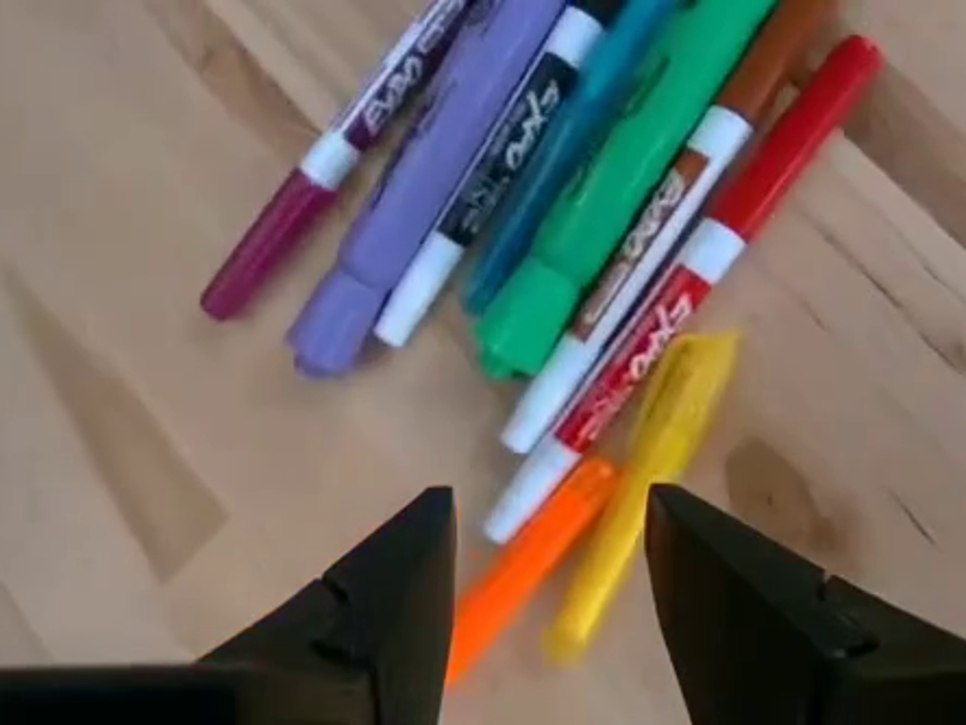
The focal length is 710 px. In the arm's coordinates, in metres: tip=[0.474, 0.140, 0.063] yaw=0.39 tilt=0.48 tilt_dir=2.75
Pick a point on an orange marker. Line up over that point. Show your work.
Orange marker: pixel (523, 571)
Going straight down, the gripper lands at: (626, 466)
Gap right in the picture ≈ -0.024 m
Gap up in the picture ≈ -0.026 m
Picture right, in the arm's axes = (cos(yaw), sin(yaw)) = (cos(0.39), sin(0.39)) = (0.925, 0.380)
Picture up, in the arm's axes = (-sin(yaw), cos(yaw)) = (-0.380, 0.925)
Move = gap right × picture right + gap up × picture up = -0.024 × (0.925, 0.380) + (-0.026) × (-0.380, 0.925) = (-0.012, -0.033) m
Goal = tip + move = (0.474, 0.140) + (-0.012, -0.033) = (0.462, 0.107) m
Length of the move = √((-0.012)² + (-0.033)²) = 0.035 m
Already lined up (within 0.02 m)? 0.035 ≥ 0.02, so no
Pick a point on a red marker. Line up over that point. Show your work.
Red marker: pixel (708, 229)
Going straight down, the gripper lands at: (626, 466)
Gap right in the picture ≈ 0.018 m
Gap up in the picture ≈ 0.054 m
Picture right, in the arm's axes = (cos(yaw), sin(yaw)) = (cos(0.39), sin(0.39)) = (0.925, 0.380)
Picture up, in the arm's axes = (-sin(yaw), cos(yaw)) = (-0.380, 0.925)
Move = gap right × picture right + gap up × picture up = 0.018 × (0.925, 0.380) + 0.054 × (-0.380, 0.925) = (-0.004, 0.057) m
Goal = tip + move = (0.474, 0.140) + (-0.004, 0.057) = (0.470, 0.197) m
Length of the move = √((-0.004)² + 0.057²) = 0.057 m
Already lined up (within 0.02 m)? 0.057 ≥ 0.02, so no
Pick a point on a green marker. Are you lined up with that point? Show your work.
Green marker: pixel (621, 186)
Going straight down, the gripper lands at: (626, 466)
Gap right in the picture ≈ 0.000 m
Gap up in the picture ≈ 0.063 m
Picture right, in the arm's axes = (cos(yaw), sin(yaw)) = (cos(0.39), sin(0.39)) = (0.925, 0.380)
Picture up, in the arm's axes = (-sin(yaw), cos(yaw)) = (-0.380, 0.925)
Move = gap right × picture right + gap up × picture up = 0.000 × (0.925, 0.380) + 0.063 × (-0.380, 0.925) = (-0.024, 0.058) m
Goal = tip + move = (0.474, 0.140) + (-0.024, 0.058) = (0.450, 0.198) m
Length of the move = √((-0.024)² + 0.058²) = 0.063 m
Lined up (within 0.02 m)? 0.063 ≥ 0.02, so no
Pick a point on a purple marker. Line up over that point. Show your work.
Purple marker: pixel (434, 186)
Going straight down, the gripper lands at: (626, 466)
Gap right in the picture ≈ -0.044 m
Gap up in the picture ≈ 0.067 m
Picture right, in the arm's axes = (cos(yaw), sin(yaw)) = (cos(0.39), sin(0.39)) = (0.925, 0.380)
Picture up, in the arm's axes = (-sin(yaw), cos(yaw)) = (-0.380, 0.925)
Move = gap right × picture right + gap up × picture up = -0.044 × (0.925, 0.380) + 0.067 × (-0.380, 0.925) = (-0.066, 0.045) m
Goal = tip + move = (0.474, 0.140) + (-0.066, 0.045) = (0.408, 0.185) m
Length of the move = √((-0.066)² + 0.045²) = 0.080 m
Already lined up (within 0.02 m)? 0.080 ≥ 0.02, so no
